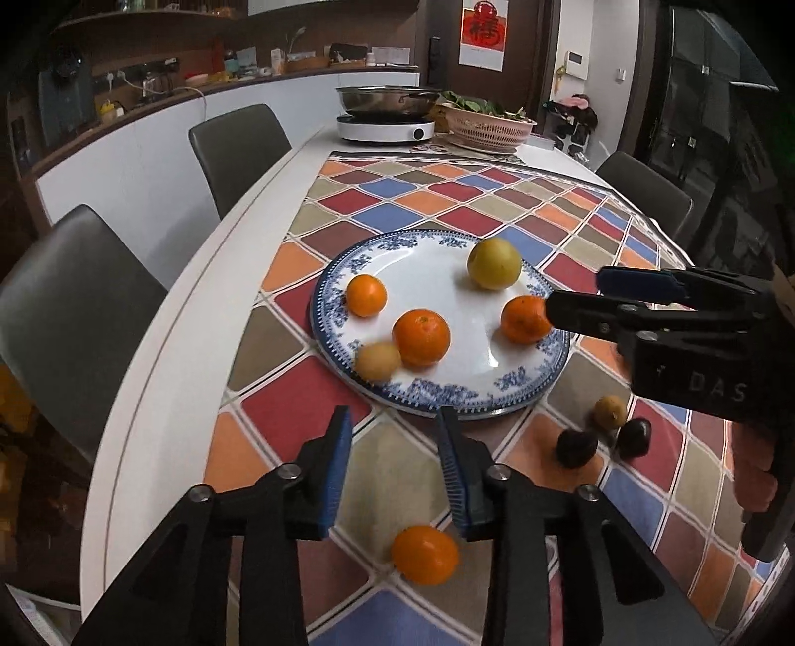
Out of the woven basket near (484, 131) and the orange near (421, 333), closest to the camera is the orange.
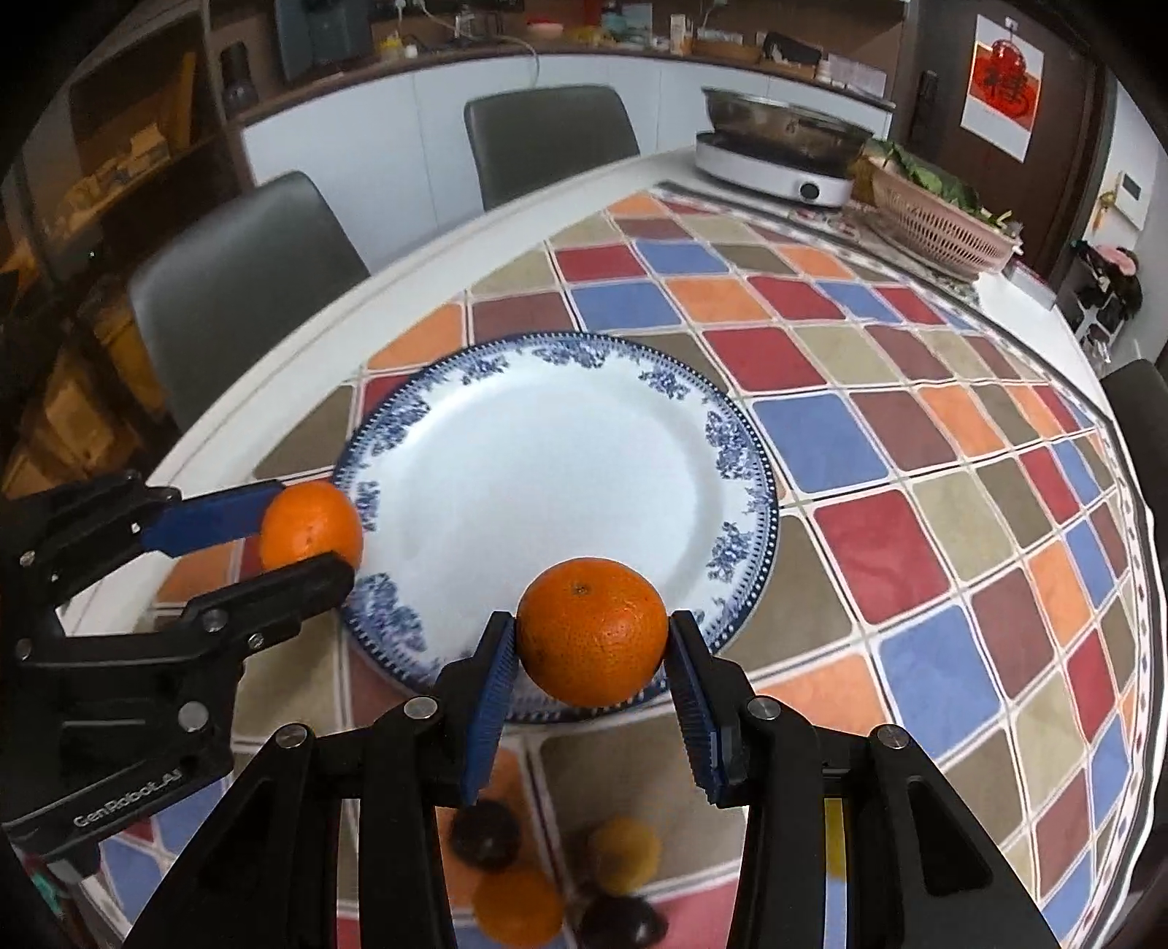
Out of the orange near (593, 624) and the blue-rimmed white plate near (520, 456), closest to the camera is the orange.
